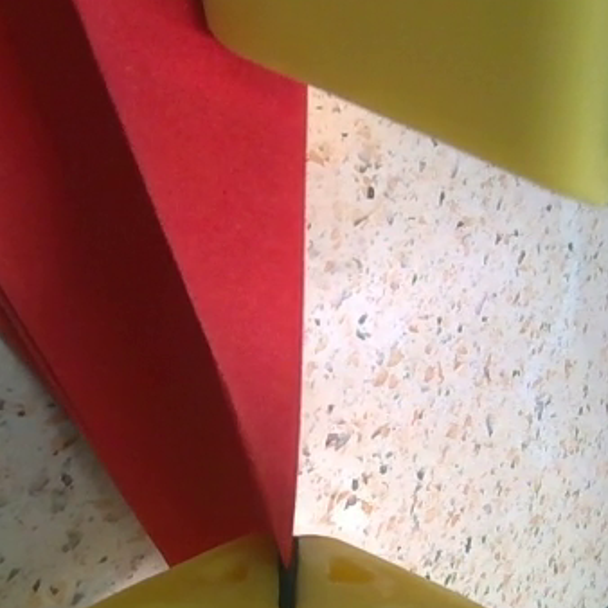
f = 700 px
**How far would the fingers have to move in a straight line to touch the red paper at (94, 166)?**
5.8 cm.

